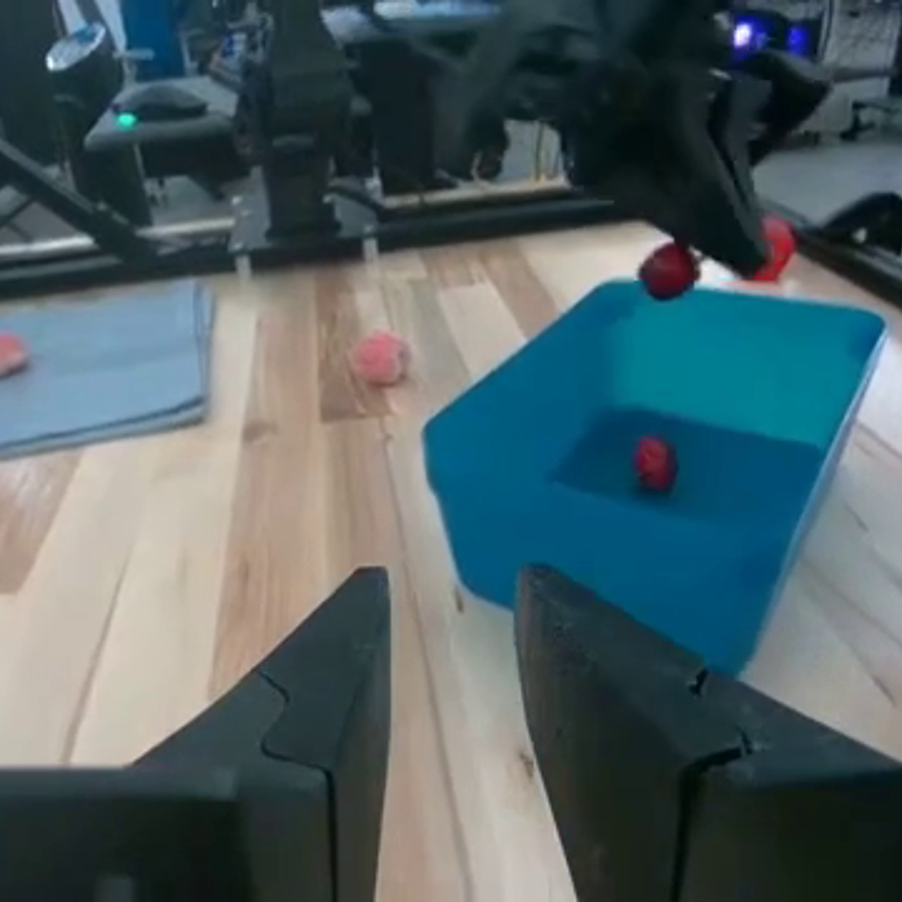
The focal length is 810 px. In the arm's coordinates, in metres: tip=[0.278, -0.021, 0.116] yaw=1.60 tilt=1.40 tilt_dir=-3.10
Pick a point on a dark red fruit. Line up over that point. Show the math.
Dark red fruit: at (655, 454)
Where the gripper would land: below the image
Error right in the image ≈ 0.103 m
Error up in the image ≈ 0.218 m
Image right, in the arm's axes = (cos(yaw), sin(yaw)) = (cos(1.60), sin(1.60)) = (-0.029, 1.000)
Image up, in the arm's axes = (-sin(yaw), cos(yaw)) = (-1.000, -0.029)
Move = error right × image right + error up × image up = 0.103 × (-0.029, 1.000) + 0.218 × (-1.000, -0.029) = (-0.221, 0.097) m
Goal = tip + move = (0.278, -0.021) + (-0.221, 0.097) = (0.057, 0.076) m
Length of the move = √((-0.221)² + 0.097²) = 0.241 m
Lined up to begin with (within 0.02 m)? 0.241 ≥ 0.02, so no
